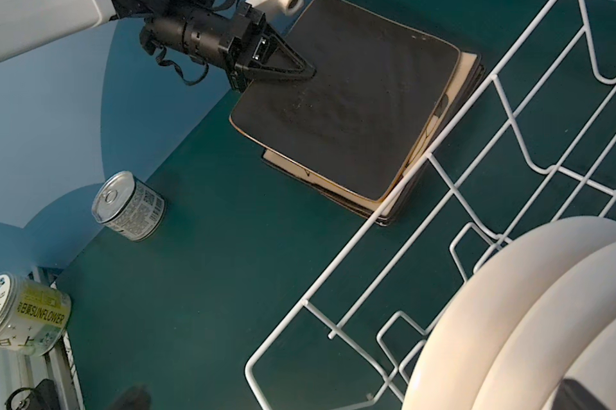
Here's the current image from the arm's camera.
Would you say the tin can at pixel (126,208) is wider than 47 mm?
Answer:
yes
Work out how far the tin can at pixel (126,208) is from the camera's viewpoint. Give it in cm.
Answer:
It's roughly 59.4 cm from the lens.
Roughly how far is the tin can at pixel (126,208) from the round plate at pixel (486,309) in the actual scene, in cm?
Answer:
That's roughly 54.0 cm.
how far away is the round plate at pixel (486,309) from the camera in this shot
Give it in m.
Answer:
I'd say 0.191 m.
